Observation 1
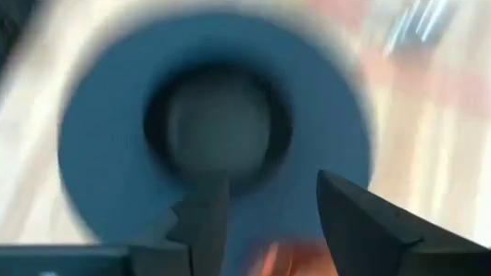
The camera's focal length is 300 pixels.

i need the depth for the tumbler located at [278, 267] 32.3 cm
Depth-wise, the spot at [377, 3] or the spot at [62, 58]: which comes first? the spot at [62, 58]
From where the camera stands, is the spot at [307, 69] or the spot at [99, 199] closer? the spot at [99, 199]
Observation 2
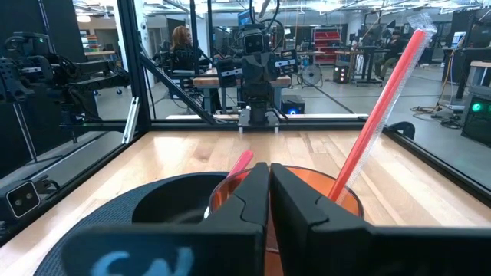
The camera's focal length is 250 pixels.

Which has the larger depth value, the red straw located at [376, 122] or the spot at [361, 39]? the spot at [361, 39]
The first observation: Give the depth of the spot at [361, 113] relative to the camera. 44.0 cm
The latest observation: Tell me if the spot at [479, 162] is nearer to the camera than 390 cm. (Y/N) Y
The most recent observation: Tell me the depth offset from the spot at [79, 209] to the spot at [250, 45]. 14.9 cm
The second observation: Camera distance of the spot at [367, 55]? 475.4 cm
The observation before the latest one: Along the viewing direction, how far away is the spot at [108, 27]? 44.9 cm
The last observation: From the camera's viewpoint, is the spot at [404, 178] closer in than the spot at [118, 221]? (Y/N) N
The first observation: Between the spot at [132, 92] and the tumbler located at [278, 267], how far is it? 29.1 cm
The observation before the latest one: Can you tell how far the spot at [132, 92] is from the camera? 41.0 cm
